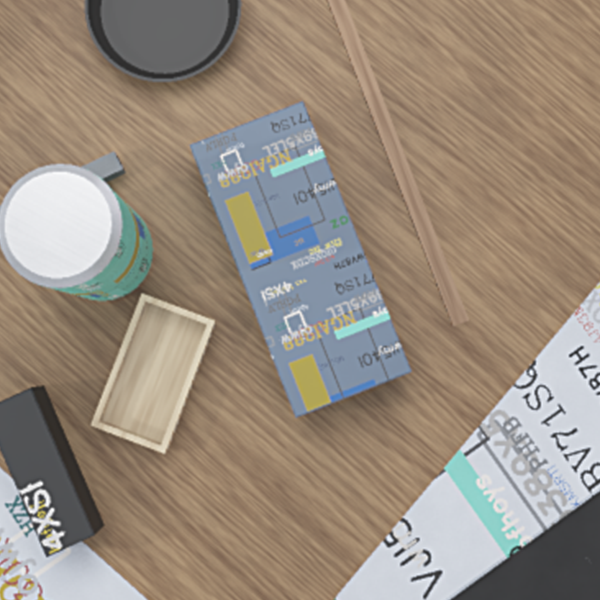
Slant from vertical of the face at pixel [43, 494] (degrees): 90
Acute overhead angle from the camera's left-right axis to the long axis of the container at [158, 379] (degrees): 69
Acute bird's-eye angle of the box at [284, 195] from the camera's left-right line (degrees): 68
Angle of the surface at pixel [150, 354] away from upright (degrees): 90
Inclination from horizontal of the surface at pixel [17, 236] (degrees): 0
